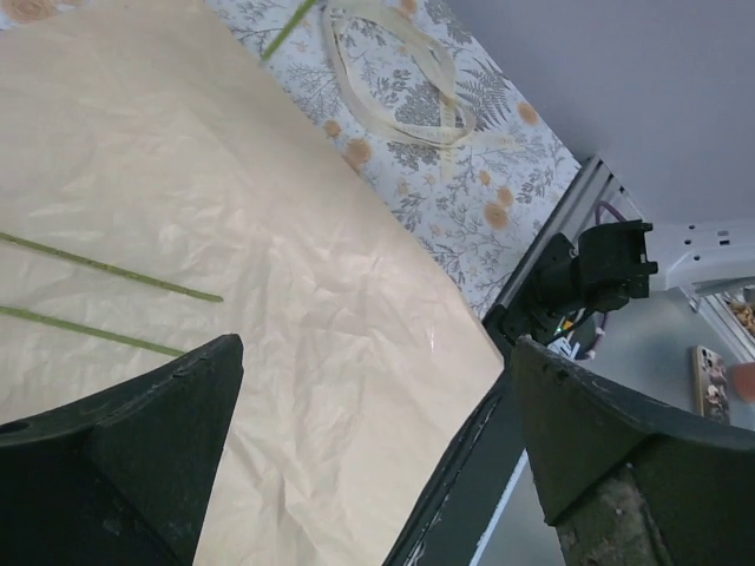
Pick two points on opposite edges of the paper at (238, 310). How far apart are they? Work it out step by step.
Physical size ≈ 55.0 cm
Opposite edges: (25, 27), (401, 525)
Apparent size = √((401 - 25)² + (525 - 27)²) = 624 px
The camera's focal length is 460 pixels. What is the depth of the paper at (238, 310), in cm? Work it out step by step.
Distance from the camera = focal length · physical size / apparent size = 460 · 55.0 / 624 = 40.5 cm
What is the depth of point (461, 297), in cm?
53.4
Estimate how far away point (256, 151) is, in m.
0.47
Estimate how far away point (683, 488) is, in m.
0.07
